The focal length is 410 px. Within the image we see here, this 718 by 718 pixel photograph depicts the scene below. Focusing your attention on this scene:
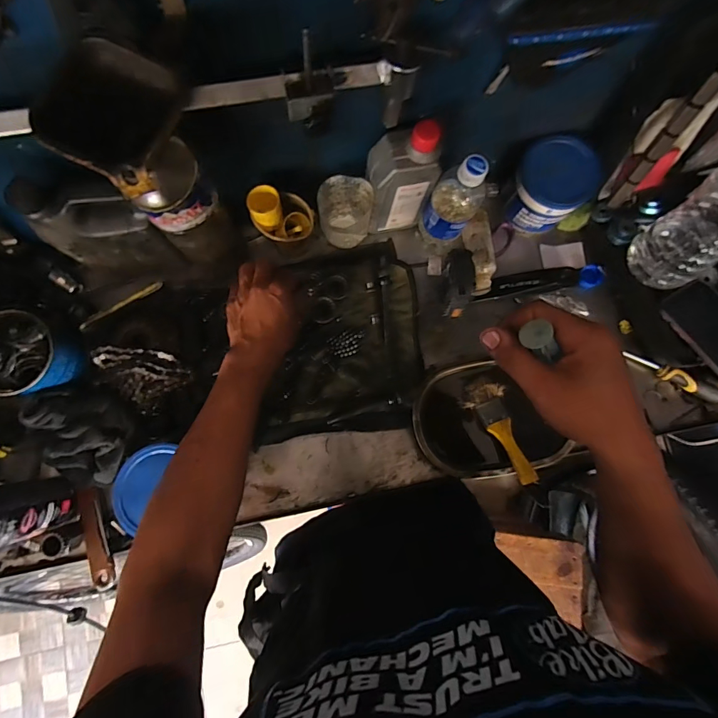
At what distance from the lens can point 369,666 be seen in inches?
9.90

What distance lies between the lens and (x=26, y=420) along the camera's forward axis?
1.590ft

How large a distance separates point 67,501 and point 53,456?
0.059 metres

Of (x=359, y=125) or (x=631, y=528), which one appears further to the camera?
(x=359, y=125)

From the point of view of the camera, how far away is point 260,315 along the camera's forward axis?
47.4 cm

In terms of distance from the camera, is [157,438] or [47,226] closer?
[47,226]

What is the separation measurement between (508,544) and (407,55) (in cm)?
97.2

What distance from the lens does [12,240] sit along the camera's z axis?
0.511 m

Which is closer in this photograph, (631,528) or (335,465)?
(631,528)

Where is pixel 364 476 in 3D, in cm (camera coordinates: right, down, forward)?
(0.6, 15.9, 55.8)

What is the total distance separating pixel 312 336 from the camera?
1.904ft

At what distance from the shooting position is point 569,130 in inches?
21.53

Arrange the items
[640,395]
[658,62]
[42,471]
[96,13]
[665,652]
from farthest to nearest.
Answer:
1. [640,395]
2. [42,471]
3. [658,62]
4. [665,652]
5. [96,13]

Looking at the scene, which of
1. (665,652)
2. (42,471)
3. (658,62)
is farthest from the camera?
(42,471)

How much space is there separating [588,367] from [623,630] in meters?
0.248

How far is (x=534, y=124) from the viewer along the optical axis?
0.550m

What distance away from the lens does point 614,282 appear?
61.7cm

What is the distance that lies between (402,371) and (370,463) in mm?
134

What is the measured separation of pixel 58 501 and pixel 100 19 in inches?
19.51

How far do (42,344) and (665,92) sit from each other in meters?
0.764

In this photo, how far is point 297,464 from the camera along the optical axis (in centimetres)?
55.6

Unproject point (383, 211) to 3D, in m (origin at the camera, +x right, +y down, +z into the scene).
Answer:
(0.031, -0.198, 0.553)

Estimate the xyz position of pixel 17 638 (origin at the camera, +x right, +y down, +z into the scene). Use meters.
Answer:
(-1.056, 0.863, 1.235)
